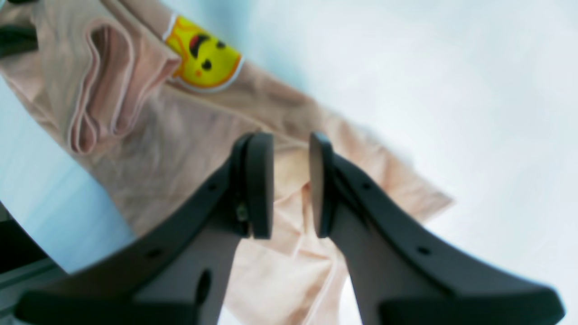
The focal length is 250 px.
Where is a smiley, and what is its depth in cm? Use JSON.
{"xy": [205, 56], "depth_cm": 22.0}
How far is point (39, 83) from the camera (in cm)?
22.3
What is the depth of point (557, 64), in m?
0.202
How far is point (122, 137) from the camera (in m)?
0.224
